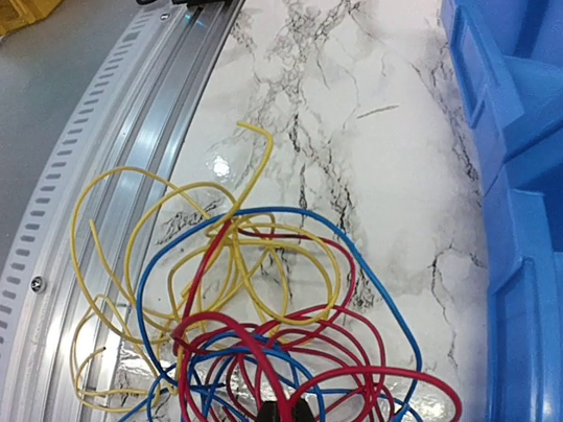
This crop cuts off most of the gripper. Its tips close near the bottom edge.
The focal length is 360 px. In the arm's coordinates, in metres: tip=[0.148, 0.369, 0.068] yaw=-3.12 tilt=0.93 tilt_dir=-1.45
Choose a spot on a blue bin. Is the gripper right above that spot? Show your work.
Blue bin: at (552, 194)
Going straight down, the gripper lands at: (304, 410)
Offset right in the image ~ 0.104 m
Offset up in the image ~ 0.066 m
Image right, in the arm's axes = (cos(yaw), sin(yaw)) = (cos(-3.12), sin(-3.12)) = (-1.000, -0.022)
Image up, in the arm's axes = (-sin(yaw), cos(yaw)) = (0.022, -1.000)
Move = offset right * image right + offset up * image up = 0.104 * (-1.000, -0.022) + 0.066 * (0.022, -1.000) = (-0.103, -0.068) m
New position = tip + move = (0.148, 0.369) + (-0.103, -0.068) = (0.045, 0.301) m
Length of the move = sqrt((-0.103)**2 + (-0.068)**2) = 0.123 m
Lined up (within 0.02 m)? 0.123 >= 0.02, so no
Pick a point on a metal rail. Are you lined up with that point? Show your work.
Metal rail: at (113, 142)
Going straight down, the gripper lands at: (304, 410)
Offset right in the image ~ -0.132 m
Offset up in the image ~ 0.174 m
Image right, in the arm's axes = (cos(yaw), sin(yaw)) = (cos(-3.12), sin(-3.12)) = (-1.000, -0.022)
Image up, in the arm's axes = (-sin(yaw), cos(yaw)) = (0.022, -1.000)
Move = offset right * image right + offset up * image up = -0.132 * (-1.000, -0.022) + 0.174 * (0.022, -1.000) = (0.136, -0.171) m
New position = tip + move = (0.148, 0.369) + (0.136, -0.171) = (0.284, 0.198) m
Length of the move = sqrt(0.136**2 + (-0.171)**2) = 0.218 m
Lined up (within 0.02 m)? 0.218 >= 0.02, so no
